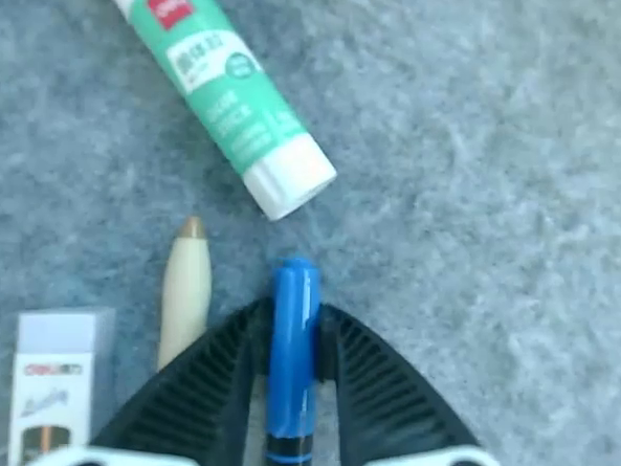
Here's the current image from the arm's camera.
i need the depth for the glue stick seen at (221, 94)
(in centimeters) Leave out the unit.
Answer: 11.2
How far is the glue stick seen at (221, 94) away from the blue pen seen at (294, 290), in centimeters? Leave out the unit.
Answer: 5.0
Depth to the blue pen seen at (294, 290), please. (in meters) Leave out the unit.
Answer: 0.113
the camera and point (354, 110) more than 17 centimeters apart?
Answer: No.
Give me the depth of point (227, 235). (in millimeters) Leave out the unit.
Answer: 123
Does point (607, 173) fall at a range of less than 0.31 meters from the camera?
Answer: Yes.
